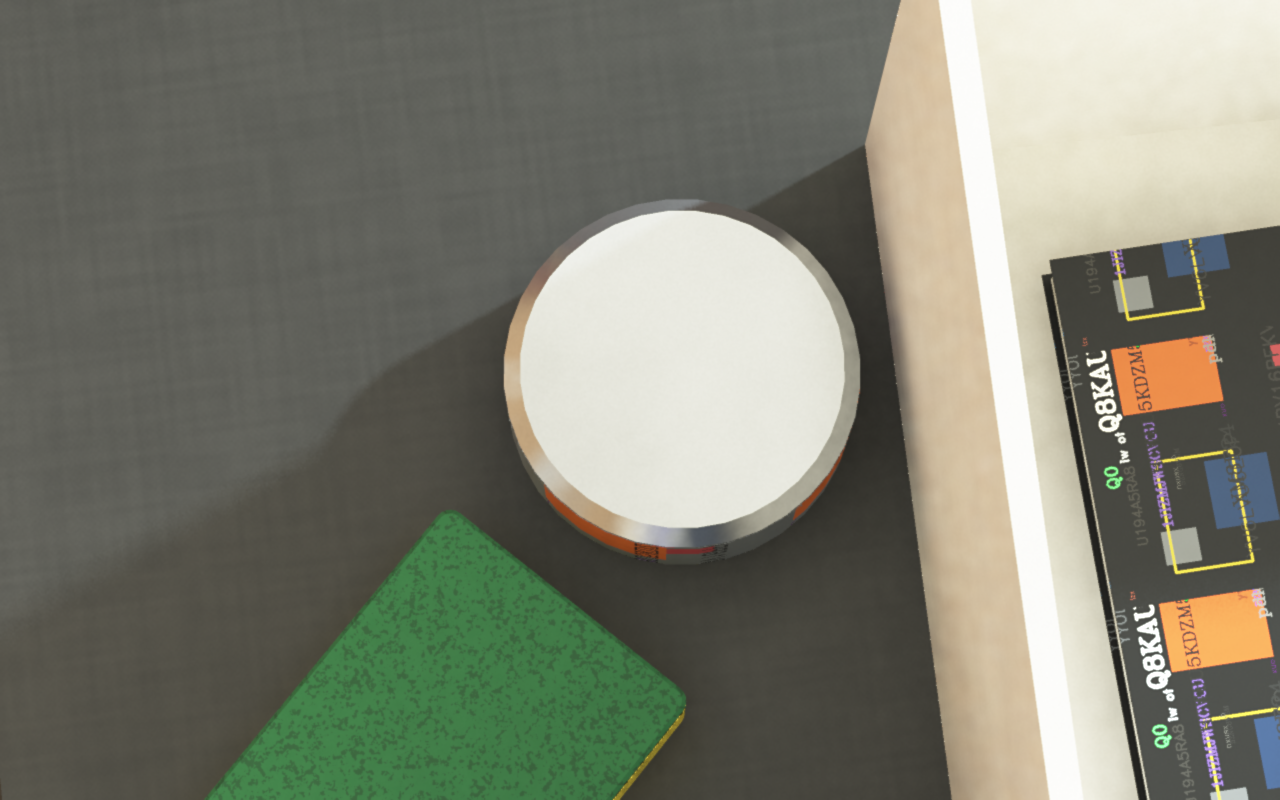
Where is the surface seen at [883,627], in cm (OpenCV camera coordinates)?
(5.9, 5.6, 76.0)

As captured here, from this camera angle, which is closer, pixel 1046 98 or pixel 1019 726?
pixel 1019 726

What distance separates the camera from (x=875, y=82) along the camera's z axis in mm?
788

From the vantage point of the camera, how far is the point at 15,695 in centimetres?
75.6

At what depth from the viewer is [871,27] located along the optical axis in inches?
31.14

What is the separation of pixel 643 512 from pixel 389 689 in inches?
2.85

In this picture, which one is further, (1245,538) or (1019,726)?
(1245,538)

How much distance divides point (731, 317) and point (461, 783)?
0.127 meters

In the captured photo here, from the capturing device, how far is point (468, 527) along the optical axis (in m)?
0.736

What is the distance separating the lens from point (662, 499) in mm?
731

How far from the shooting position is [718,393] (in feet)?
2.414

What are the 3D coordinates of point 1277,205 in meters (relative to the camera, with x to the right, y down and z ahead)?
(0.159, -0.049, 0.778)

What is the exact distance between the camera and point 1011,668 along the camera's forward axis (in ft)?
2.023

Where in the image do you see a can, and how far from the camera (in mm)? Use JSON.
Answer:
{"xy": [681, 381], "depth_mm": 736}

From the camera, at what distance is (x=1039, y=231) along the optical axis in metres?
0.777

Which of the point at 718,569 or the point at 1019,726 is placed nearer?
the point at 1019,726

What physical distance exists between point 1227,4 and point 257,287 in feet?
0.820

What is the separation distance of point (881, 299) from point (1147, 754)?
0.131 metres
